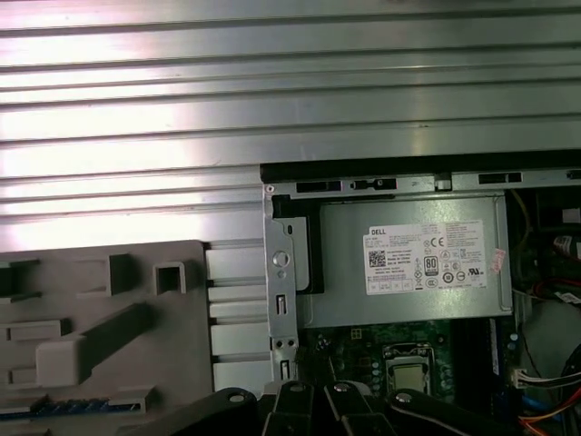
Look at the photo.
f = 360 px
the tray at (182, 364) camera distance (cm):
36.8
the memory stick at (54, 405) distance from lens (cm):
35.2
the spot at (63, 323) camera depth (cm):
35.8
line length the tray at (182, 364) to the memory stick at (54, 405) (cm):
12.9
nearer item, the spot at (331, 211) vs the spot at (251, 187):
spot at (331, 211)
Euclidean the spot at (369, 29)–the spot at (63, 323) (cm):
44.5
depth at the spot at (340, 348) (cm):
36.2
the spot at (369, 29) range from camera (cm):
38.9
